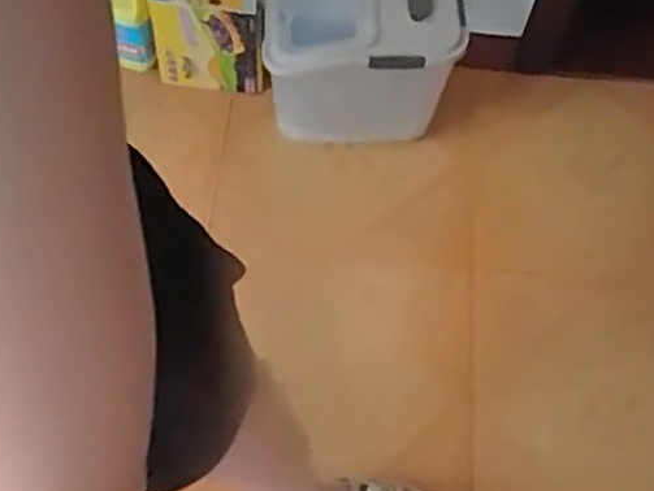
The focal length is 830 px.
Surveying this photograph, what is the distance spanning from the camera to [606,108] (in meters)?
1.615

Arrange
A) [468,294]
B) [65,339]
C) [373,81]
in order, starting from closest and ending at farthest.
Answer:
[65,339], [373,81], [468,294]

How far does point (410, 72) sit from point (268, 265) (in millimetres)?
446

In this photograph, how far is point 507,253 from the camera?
5.164 ft

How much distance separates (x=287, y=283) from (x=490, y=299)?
1.244ft

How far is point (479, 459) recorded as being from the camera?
144.9 centimetres

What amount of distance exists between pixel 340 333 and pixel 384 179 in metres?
0.308

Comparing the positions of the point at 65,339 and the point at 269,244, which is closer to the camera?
the point at 65,339

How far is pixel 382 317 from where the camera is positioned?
156.6 cm

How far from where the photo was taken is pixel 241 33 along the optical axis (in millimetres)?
1476

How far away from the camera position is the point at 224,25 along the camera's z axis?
4.829ft

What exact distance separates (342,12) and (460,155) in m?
0.362

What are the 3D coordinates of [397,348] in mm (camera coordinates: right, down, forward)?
(130, 191, 1547)

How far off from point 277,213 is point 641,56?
2.602 ft

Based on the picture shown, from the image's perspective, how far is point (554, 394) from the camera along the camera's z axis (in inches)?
58.80

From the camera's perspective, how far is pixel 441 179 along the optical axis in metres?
1.603

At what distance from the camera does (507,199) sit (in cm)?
158.5

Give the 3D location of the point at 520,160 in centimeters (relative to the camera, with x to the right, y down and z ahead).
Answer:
(37.0, -16.3, 159.9)

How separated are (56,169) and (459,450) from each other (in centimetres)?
134.7

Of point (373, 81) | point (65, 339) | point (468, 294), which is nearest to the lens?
point (65, 339)

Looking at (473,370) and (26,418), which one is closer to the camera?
(26,418)

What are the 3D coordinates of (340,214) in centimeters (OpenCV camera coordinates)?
(2.5, -5.9, 160.5)

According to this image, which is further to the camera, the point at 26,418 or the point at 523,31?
the point at 523,31
